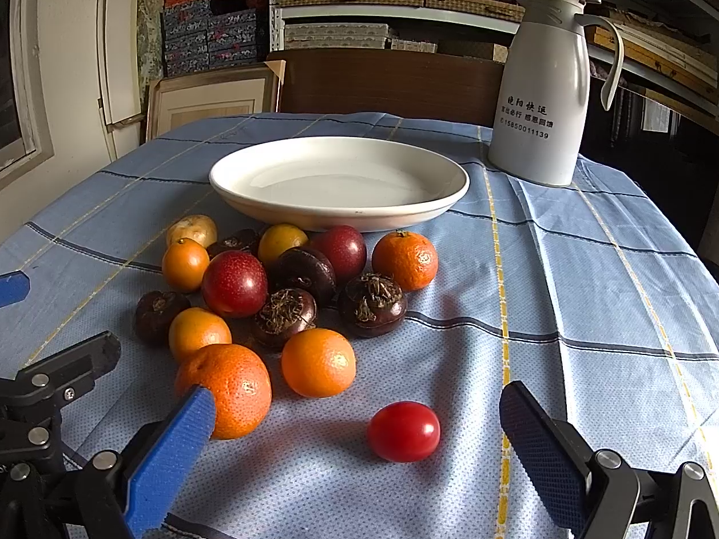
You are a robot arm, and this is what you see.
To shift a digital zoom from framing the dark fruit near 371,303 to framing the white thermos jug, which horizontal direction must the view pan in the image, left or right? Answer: right
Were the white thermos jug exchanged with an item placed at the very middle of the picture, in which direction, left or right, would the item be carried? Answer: right
